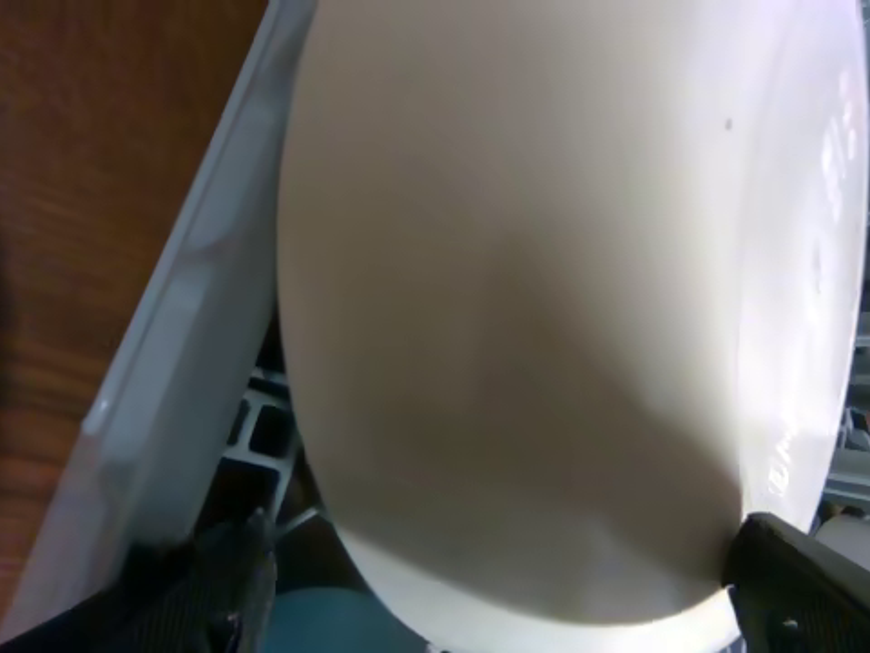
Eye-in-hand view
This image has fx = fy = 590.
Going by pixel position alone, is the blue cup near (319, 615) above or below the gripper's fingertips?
below
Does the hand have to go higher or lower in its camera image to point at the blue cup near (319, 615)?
down
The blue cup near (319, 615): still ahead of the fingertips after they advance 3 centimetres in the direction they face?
yes
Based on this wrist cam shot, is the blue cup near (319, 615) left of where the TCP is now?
yes
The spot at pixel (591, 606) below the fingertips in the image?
yes
